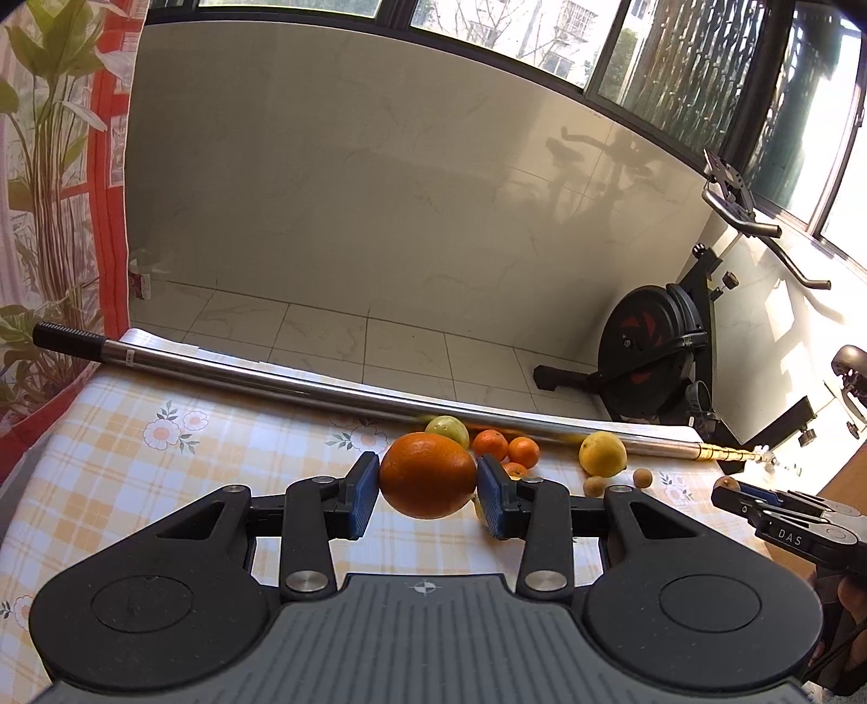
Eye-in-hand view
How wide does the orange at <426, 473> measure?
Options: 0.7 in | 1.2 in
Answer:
1.2 in
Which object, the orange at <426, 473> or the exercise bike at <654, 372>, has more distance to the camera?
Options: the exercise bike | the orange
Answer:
the exercise bike
